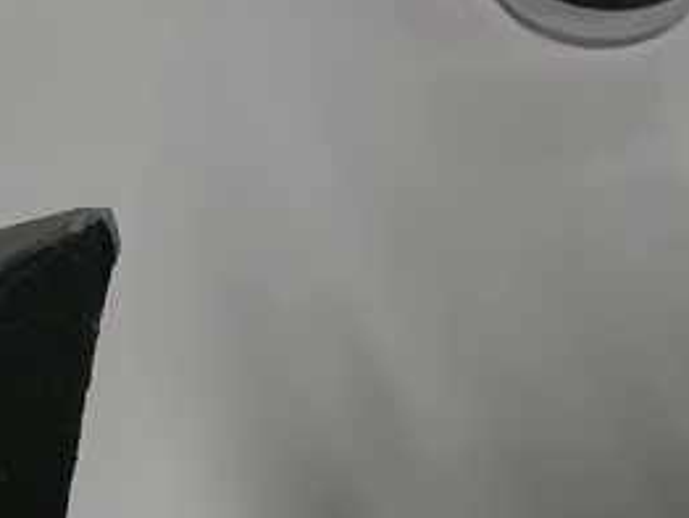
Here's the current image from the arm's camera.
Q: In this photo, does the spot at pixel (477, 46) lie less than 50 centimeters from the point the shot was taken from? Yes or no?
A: yes
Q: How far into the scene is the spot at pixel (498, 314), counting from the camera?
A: ~19.7 centimeters
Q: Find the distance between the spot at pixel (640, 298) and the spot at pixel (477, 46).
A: ~6.8 centimeters
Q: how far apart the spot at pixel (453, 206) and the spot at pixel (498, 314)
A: ~2.5 centimeters
